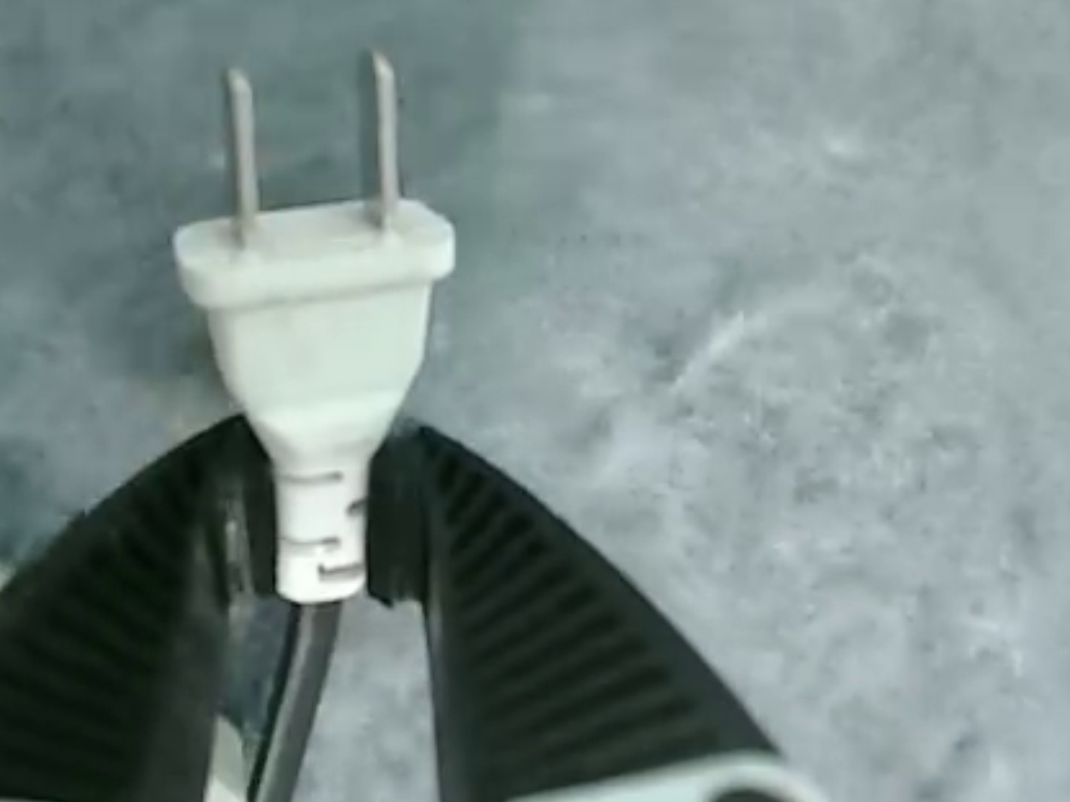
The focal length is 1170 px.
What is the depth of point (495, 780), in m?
0.082
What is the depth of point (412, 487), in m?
0.118
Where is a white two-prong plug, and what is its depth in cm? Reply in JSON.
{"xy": [315, 266], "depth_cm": 11.1}
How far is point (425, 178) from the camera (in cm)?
14.9
